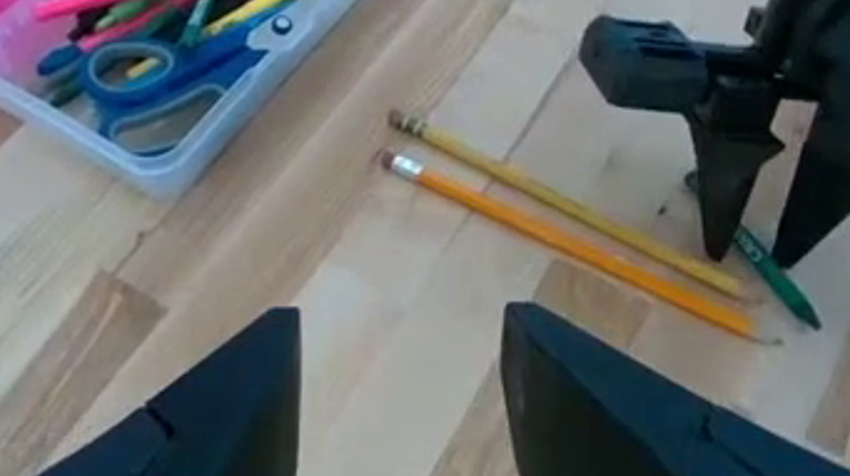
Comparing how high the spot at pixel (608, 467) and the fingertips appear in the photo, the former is lower.
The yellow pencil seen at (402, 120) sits 41.5 cm from the camera.
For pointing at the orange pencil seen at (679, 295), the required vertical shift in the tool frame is down.
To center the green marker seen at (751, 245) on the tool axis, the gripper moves 18.0 cm to the right and 8.7 cm down.
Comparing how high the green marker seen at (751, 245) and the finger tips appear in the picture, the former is higher.
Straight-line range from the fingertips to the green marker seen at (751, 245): 31.5 cm.
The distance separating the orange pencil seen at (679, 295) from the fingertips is 28.5 cm.
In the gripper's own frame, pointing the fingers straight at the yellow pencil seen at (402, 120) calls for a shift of 2.4 cm to the right and 4.5 cm down.
